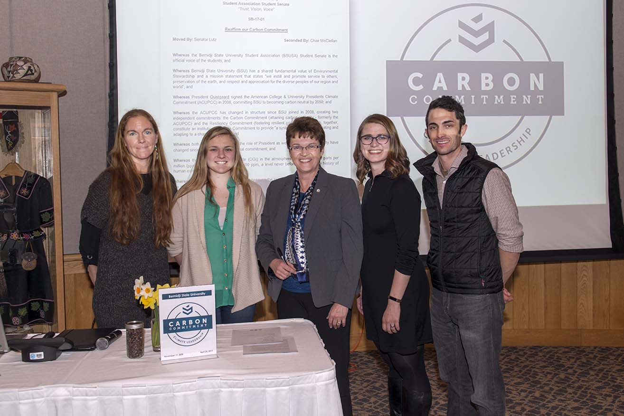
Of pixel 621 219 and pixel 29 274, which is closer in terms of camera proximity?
pixel 29 274

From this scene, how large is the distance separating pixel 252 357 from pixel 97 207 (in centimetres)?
104

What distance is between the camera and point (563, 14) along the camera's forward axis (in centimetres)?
360

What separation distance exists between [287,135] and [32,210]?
157cm

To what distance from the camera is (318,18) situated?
3.36 metres

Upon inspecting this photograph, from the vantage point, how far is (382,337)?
214cm

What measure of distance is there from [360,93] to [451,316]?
1.86 metres

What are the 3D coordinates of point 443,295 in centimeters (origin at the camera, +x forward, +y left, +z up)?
(205, -52, -34)

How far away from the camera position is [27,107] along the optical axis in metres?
2.76

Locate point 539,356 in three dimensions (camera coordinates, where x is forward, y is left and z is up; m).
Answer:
(3.76, -1.64, -1.07)

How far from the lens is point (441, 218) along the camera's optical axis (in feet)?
6.65

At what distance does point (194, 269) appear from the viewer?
2.13 metres

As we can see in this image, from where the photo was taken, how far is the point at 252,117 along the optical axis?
3326 mm

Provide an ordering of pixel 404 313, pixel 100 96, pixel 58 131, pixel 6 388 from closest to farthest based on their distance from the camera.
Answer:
pixel 6 388 < pixel 404 313 < pixel 58 131 < pixel 100 96

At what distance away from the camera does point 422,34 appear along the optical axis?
11.5 ft

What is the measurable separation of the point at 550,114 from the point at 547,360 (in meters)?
1.72

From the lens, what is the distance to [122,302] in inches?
84.4

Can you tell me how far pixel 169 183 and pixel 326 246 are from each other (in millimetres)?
739

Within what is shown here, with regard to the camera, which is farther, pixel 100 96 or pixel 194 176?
pixel 100 96

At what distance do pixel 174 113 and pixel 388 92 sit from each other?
4.58ft

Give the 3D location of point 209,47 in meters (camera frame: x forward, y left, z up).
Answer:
(3.24, 0.63, 0.99)

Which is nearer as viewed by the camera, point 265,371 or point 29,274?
point 265,371

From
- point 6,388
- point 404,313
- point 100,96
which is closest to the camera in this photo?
point 6,388
